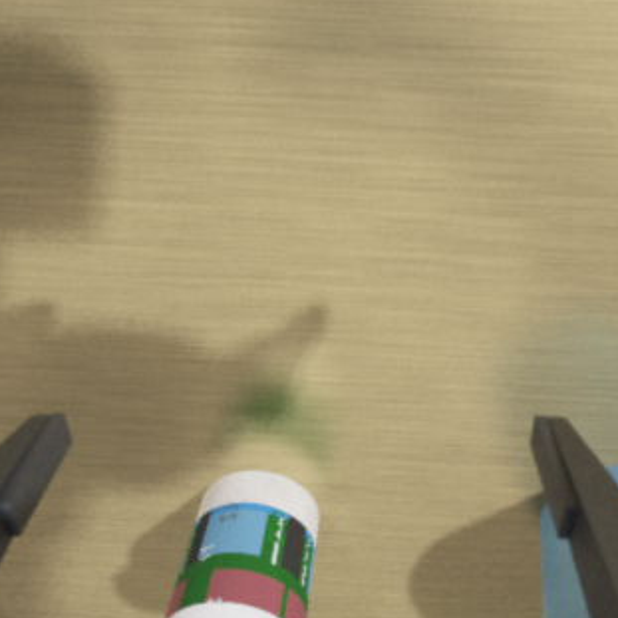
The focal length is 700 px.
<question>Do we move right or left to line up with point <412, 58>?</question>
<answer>Right, no doubt.</answer>
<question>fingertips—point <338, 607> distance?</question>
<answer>Estimated at 0.203 m.</answer>
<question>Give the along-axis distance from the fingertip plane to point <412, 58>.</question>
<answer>0.095 m or so.</answer>
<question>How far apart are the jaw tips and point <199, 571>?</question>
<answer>About 0.126 m from point <199, 571>.</answer>
